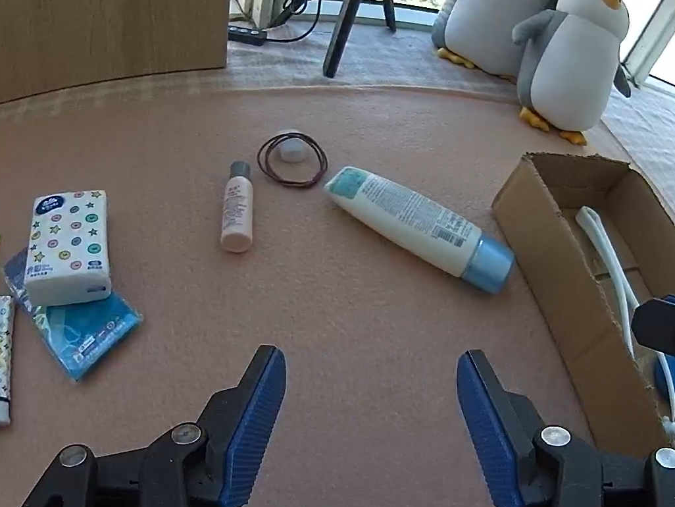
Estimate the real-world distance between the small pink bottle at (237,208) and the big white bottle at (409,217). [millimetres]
119 mm.
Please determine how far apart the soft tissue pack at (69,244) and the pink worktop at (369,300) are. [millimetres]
195 mm.
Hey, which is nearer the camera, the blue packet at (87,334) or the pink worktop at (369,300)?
The blue packet.
